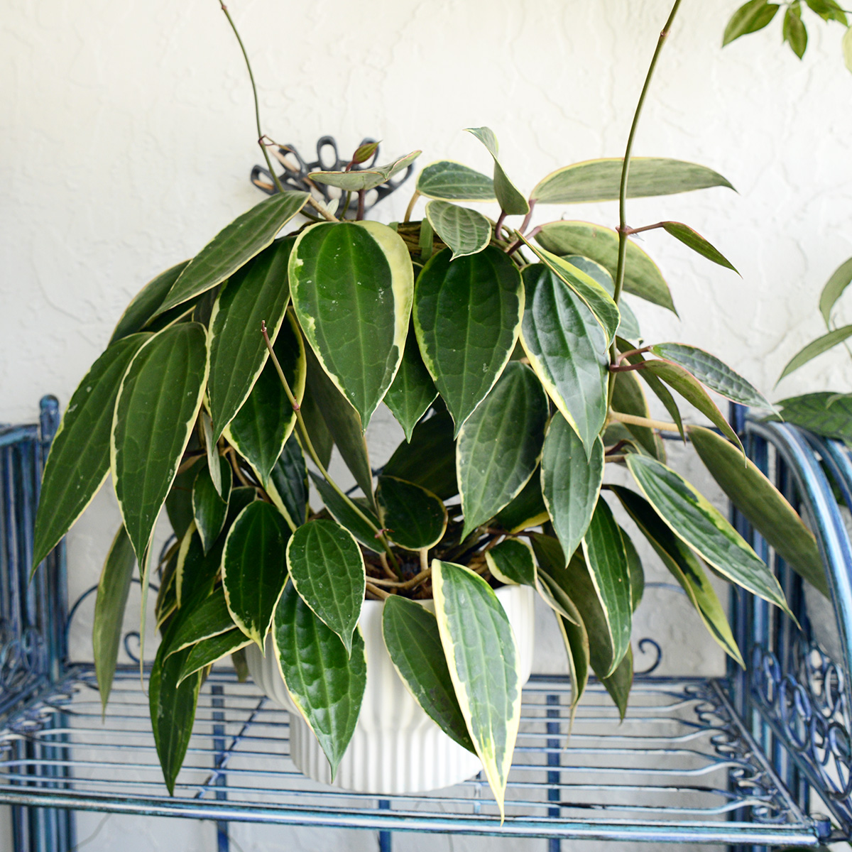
[request] Before I do anything, I need to know how wide the white ceramic pot is. (Unit: cm)
[reply] 15.5
[request] Looking at this picture, how long is the green leaf @ (481, 666) (cm)?
[reply] 13.6
[request] If you measured straight from the black metal wall ornament @ (321, 163) to the green leaf @ (481, 666) with a ruler, what would you get (cm)?
[reply] 45.0
